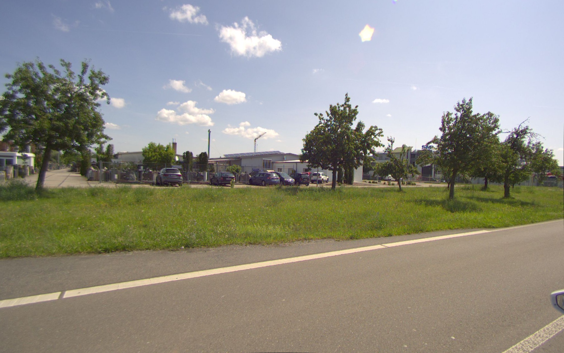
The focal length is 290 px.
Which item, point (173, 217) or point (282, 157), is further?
point (282, 157)

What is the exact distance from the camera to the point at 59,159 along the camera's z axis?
13430 mm

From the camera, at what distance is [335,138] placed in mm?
19693

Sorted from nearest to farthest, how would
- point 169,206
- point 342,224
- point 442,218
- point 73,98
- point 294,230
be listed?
point 294,230, point 342,224, point 169,206, point 442,218, point 73,98

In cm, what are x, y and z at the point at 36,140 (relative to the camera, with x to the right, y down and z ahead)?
(-1020, -150, 1189)

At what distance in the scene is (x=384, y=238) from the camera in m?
7.35

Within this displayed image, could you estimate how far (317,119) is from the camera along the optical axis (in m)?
20.6

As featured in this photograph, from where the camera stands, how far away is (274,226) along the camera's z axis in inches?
346

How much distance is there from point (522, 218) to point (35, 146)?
69.1ft

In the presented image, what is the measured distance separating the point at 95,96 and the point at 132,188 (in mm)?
4210

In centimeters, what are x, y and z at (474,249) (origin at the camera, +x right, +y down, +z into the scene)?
(420, 149, 638)

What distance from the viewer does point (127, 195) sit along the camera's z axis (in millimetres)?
12333

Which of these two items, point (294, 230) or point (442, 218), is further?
point (442, 218)

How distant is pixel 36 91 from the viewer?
11.3 meters

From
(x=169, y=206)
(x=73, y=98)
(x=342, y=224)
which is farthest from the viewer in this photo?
(x=73, y=98)

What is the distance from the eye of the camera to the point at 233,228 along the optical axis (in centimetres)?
790

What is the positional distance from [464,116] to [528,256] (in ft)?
43.6

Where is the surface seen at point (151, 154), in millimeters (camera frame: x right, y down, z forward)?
(-21651, -3739, 47249)

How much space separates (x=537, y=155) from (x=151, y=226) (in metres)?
25.1

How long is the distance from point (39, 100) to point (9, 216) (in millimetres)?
5646

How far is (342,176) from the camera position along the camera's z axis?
44388mm

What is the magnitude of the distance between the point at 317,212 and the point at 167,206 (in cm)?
544

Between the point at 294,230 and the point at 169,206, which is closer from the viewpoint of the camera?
the point at 294,230
